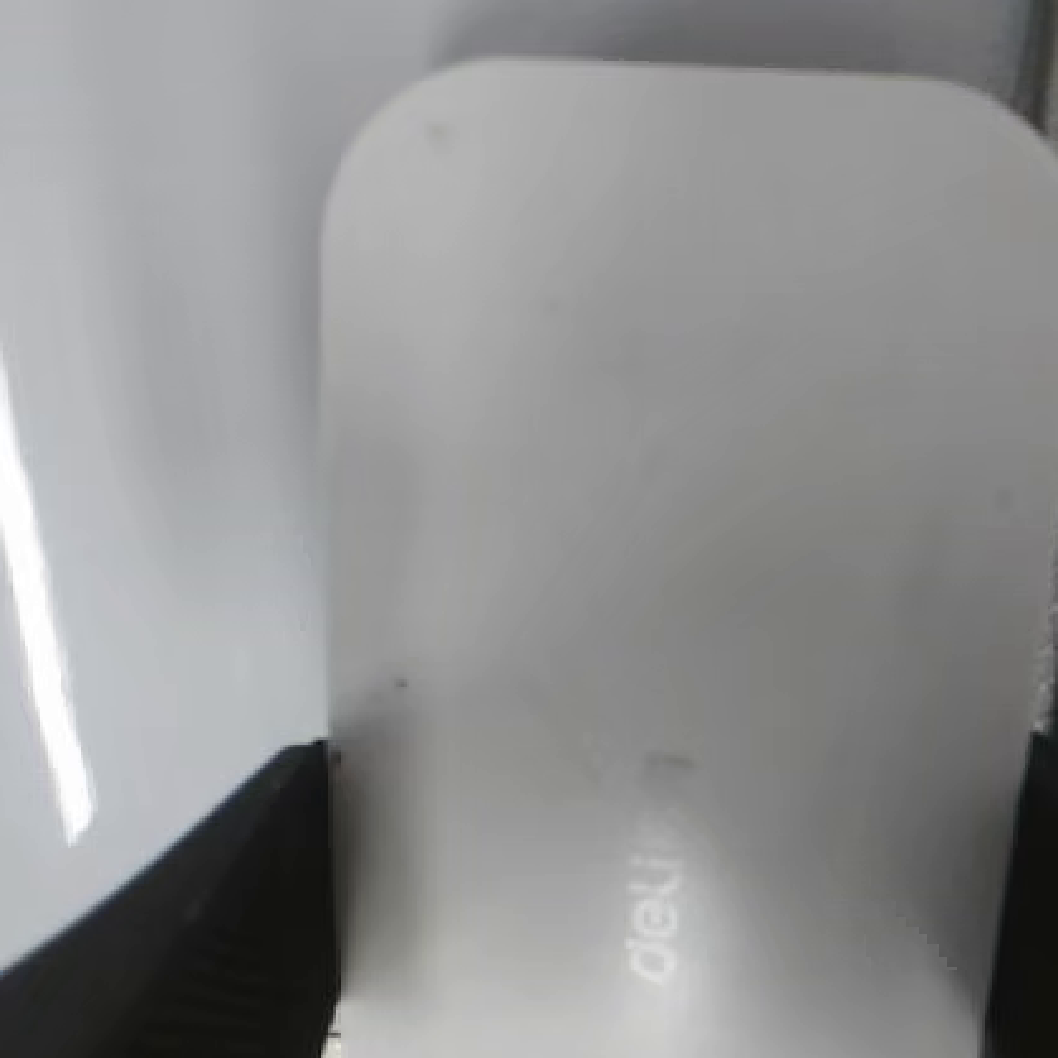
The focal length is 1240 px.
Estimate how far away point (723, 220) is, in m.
0.097
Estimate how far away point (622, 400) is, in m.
0.101
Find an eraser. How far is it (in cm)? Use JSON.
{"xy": [690, 657], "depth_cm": 10.7}
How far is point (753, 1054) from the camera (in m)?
0.117
